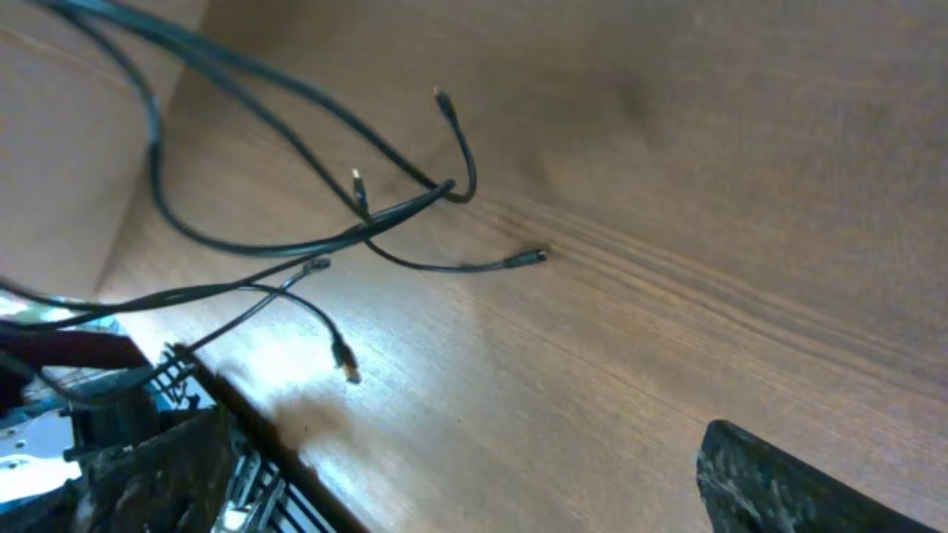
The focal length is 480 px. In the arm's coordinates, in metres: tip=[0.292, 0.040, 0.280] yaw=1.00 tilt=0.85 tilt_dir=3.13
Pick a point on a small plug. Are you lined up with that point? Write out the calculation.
Small plug: at (528, 258)
Spot straight below the gripper: (685, 407)
Offset right in the picture ≈ -0.117 m
Offset up in the picture ≈ 0.125 m
Picture right, in the arm's axes = (cos(yaw), sin(yaw)) = (cos(1.00), sin(1.00)) = (0.540, 0.841)
Picture up, in the arm's axes = (-sin(yaw), cos(yaw)) = (-0.841, 0.540)
Move = offset right × picture right + offset up × picture up = -0.117 × (0.540, 0.841) + 0.125 × (-0.841, 0.540) = (-0.168, -0.031) m
New position = tip + move = (0.292, 0.040) + (-0.168, -0.031) = (0.124, 0.009) m
Distance to move = √((-0.168)² + (-0.031)²) = 0.171 m
Lined up (within 0.02 m)? 0.171 ≥ 0.02, so no
